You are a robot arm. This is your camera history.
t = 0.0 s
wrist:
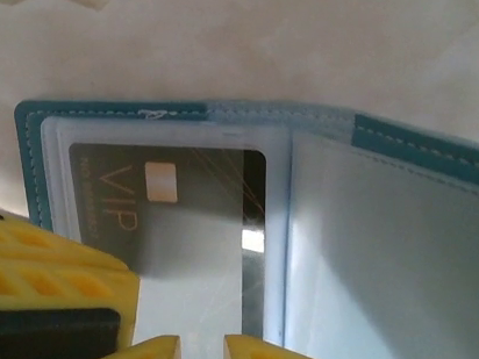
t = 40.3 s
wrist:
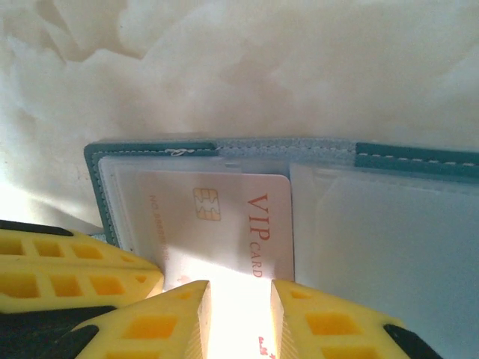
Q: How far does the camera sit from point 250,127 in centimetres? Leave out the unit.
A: 9.0
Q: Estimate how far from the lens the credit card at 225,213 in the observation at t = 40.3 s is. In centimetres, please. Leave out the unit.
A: 9.7
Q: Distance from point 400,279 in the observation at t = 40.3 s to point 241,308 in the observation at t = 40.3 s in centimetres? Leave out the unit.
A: 5.5
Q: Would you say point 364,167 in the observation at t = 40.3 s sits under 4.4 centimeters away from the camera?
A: No.
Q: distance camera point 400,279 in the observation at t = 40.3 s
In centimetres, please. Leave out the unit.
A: 8.9
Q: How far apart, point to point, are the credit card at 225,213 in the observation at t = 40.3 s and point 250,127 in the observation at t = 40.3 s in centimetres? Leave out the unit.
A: 2.9
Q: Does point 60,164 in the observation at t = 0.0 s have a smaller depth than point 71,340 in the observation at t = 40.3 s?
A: No.
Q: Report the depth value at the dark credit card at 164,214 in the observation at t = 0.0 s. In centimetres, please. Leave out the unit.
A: 12.5
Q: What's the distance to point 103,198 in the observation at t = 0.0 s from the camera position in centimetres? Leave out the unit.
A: 12.7
